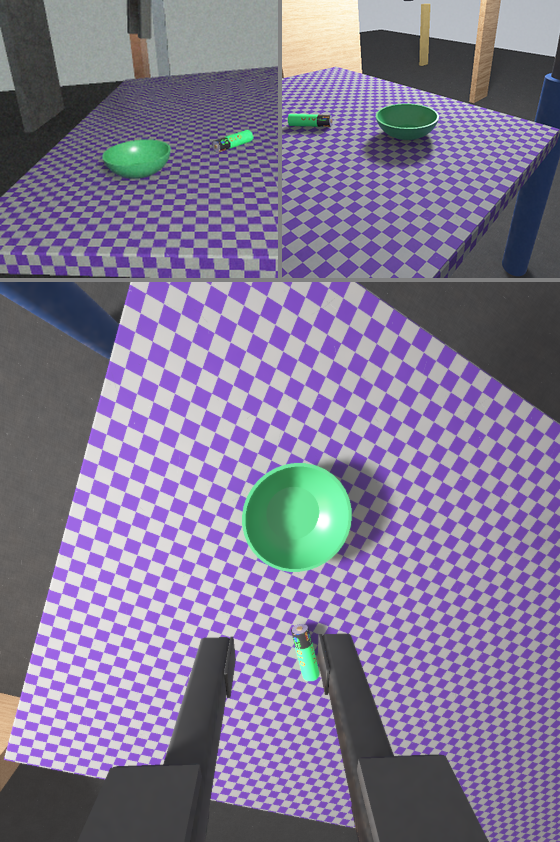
### Give the range difference of the battery at pixel <305, 652> relative to the surface at <138, 384>.
[a] 5.2 cm [b] 9.3 cm
[b] 9.3 cm

### Let me know the depth of the surface at <29, 784>.
[a] 285.2 cm [b] 133.7 cm [c] 62.7 cm
[b] 133.7 cm

### Can you tell how far the surface at <12, 805> is from the camera?
[a] 137.0 cm [b] 226.2 cm
[a] 137.0 cm

